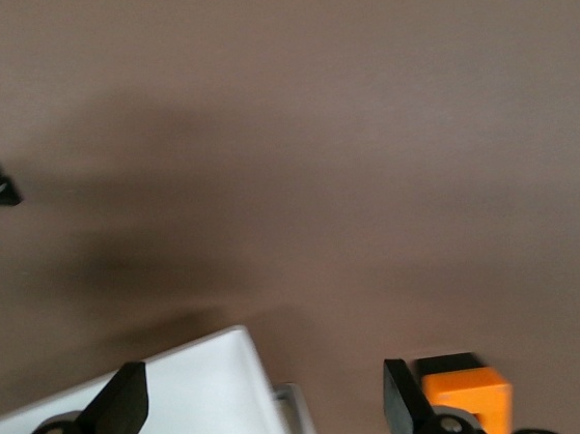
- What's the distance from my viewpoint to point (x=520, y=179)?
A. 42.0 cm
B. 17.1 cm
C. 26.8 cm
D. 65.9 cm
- A.
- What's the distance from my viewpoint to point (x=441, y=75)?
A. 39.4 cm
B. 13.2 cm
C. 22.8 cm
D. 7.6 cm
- A.
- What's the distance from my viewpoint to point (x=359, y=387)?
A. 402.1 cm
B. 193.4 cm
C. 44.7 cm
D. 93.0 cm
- C.
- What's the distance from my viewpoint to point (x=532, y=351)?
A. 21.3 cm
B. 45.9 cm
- B.
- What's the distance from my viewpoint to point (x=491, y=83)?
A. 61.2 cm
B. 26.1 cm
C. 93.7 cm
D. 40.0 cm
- D.
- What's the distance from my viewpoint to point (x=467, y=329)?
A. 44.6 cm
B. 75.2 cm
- A.
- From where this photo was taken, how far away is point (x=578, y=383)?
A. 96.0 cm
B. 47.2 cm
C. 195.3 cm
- B.
